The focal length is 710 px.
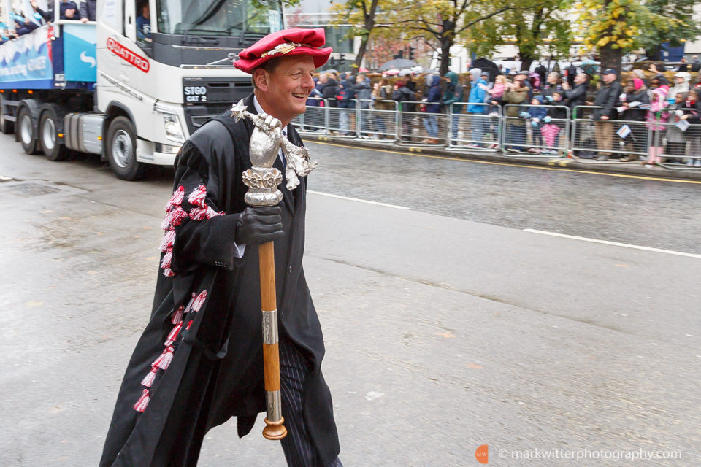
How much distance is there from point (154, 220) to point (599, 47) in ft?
37.2

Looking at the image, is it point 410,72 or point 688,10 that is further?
point 688,10

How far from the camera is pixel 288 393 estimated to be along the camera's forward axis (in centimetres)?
271

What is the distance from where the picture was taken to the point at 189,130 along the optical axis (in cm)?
1066

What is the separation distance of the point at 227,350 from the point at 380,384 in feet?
6.00

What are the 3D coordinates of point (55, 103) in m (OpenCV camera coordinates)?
(-5.63, -2.47, 13.64)

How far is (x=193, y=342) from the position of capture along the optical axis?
2.46 metres

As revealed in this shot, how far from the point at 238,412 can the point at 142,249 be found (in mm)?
4819

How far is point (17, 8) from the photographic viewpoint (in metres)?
14.3

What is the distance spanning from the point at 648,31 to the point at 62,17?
12583mm

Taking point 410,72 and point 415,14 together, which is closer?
point 410,72

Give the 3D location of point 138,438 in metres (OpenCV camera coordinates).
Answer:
(-0.72, 0.70, 2.43)

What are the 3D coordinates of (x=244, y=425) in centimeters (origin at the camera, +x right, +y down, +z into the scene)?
(-43, 78, 292)

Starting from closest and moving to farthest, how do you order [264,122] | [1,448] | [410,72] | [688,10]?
1. [264,122]
2. [1,448]
3. [410,72]
4. [688,10]

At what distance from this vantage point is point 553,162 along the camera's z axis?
13.7 metres

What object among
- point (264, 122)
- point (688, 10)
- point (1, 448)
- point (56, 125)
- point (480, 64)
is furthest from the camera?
point (688, 10)

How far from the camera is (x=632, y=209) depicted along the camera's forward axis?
9.77 m

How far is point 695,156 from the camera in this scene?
40.9 ft

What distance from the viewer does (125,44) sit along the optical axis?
431 inches

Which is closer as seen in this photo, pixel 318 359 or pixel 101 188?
pixel 318 359

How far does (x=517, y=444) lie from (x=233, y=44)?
28.2 ft

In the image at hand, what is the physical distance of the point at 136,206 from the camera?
9422mm

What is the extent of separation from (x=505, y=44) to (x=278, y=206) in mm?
25773
